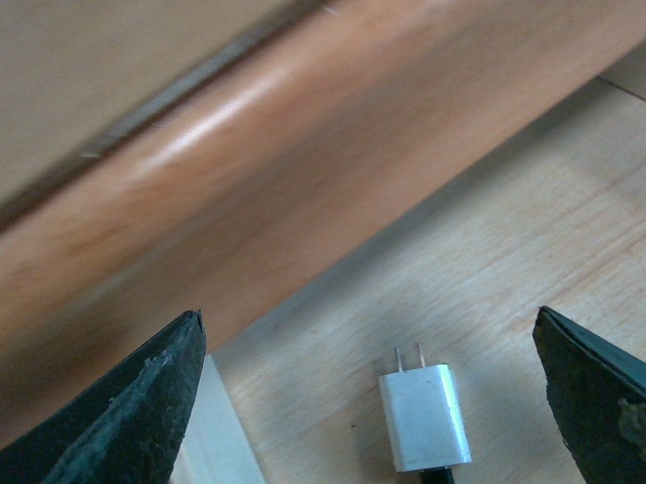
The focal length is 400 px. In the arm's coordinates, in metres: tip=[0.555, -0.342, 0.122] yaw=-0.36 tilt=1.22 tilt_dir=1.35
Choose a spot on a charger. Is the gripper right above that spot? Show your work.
Charger: pixel (424, 418)
Spot straight below the gripper: (425, 448)
Error right in the picture ≈ 0.002 m
Error up in the picture ≈ 0.012 m
Picture right, in the arm's axes = (cos(yaw), sin(yaw)) = (cos(-0.36), sin(-0.36)) = (0.936, -0.352)
Picture up, in the arm's axes = (-sin(yaw), cos(yaw)) = (0.352, 0.936)
Move = error right × picture right + error up × picture up = 0.002 × (0.936, -0.352) + 0.012 × (0.352, 0.936) = (0.006, 0.011) m
Goal = tip + move = (0.555, -0.342) + (0.006, 0.011) = (0.561, -0.331) m
Distance to move = √(0.006² + 0.011²) = 0.013 m
Lined up (within 0.02 m)? 0.013 < 0.02, so yes
